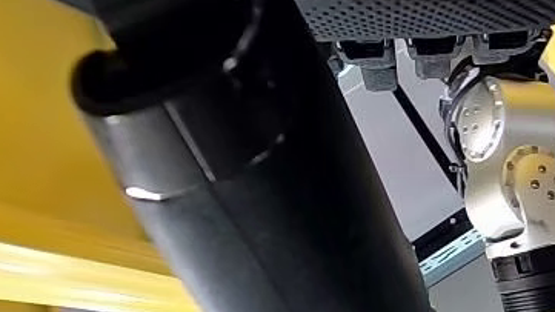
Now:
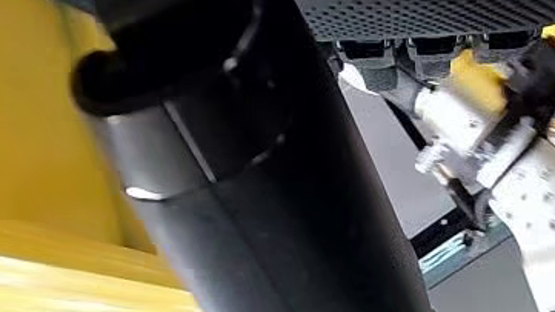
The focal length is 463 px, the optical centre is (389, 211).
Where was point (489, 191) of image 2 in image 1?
moved
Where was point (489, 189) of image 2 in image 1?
moved
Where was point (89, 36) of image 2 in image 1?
hidden
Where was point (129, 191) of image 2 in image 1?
on the gripper
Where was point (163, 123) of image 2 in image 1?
on the gripper
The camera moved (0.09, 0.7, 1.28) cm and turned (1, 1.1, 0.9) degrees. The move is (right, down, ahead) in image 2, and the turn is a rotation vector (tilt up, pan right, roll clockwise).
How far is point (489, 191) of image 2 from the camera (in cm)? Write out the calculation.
In image 1: it moved, so can't triangulate
Depth by eye ≈ 29.6 cm
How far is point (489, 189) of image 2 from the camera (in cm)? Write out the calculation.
In image 1: it moved, so can't triangulate
Depth by eye ≈ 29.5 cm
